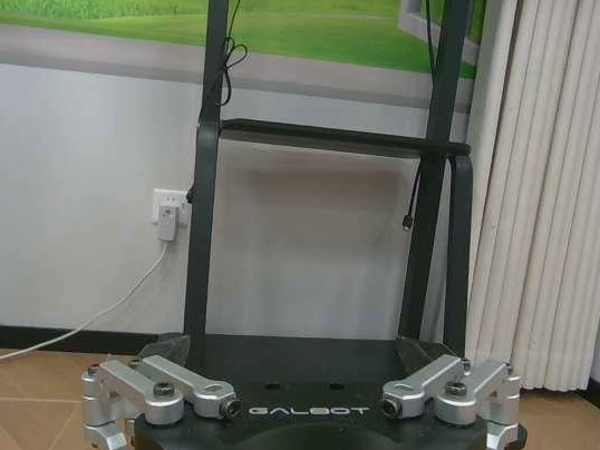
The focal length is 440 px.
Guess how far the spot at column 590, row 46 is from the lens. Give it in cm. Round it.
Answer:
approximately 103 cm
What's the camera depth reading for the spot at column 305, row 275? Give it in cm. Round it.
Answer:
approximately 114 cm
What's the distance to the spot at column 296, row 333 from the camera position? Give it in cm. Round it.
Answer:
approximately 116 cm
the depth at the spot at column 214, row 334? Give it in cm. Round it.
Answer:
approximately 108 cm
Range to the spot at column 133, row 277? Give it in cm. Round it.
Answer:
approximately 107 cm
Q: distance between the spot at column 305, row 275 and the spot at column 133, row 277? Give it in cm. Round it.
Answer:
approximately 44 cm
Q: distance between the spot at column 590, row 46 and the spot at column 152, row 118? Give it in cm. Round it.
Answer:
approximately 101 cm
